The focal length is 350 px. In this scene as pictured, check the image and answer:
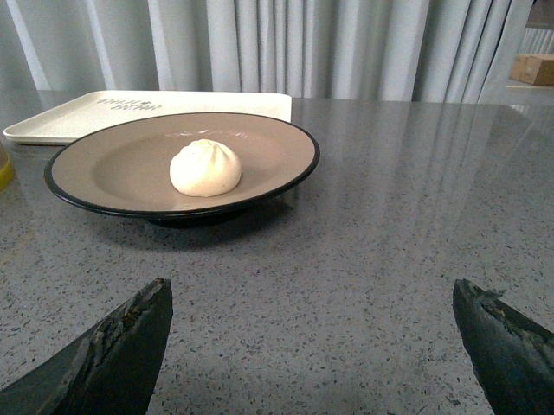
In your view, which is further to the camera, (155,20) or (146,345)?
(155,20)

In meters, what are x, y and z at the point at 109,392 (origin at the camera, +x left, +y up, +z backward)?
(0.034, -0.037, -0.070)

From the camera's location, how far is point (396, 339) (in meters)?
0.184

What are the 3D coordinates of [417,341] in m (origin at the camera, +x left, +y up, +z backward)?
(-0.075, -0.070, -0.183)

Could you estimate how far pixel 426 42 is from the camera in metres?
0.636

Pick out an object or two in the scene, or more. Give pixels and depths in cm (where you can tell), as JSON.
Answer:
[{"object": "cream tray", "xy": [79, 113], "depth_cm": 56.7}, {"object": "cardboard box", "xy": [536, 68]}, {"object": "cream-white bun", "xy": [205, 169], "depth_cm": 27.1}]

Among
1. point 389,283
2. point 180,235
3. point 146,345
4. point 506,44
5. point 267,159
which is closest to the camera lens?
point 146,345

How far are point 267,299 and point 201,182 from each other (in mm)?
115

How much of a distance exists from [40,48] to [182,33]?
29.4 cm

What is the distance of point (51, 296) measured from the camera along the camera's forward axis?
21.1 centimetres

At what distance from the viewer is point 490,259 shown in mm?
245

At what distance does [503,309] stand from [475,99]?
710 millimetres

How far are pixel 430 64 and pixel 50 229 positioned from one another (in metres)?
0.669

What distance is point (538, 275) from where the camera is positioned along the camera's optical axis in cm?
23.1

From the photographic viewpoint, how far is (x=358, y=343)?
0.182 metres

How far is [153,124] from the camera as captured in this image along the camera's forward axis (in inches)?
14.70

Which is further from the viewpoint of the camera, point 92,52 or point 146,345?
point 92,52

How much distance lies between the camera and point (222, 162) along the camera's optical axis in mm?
274
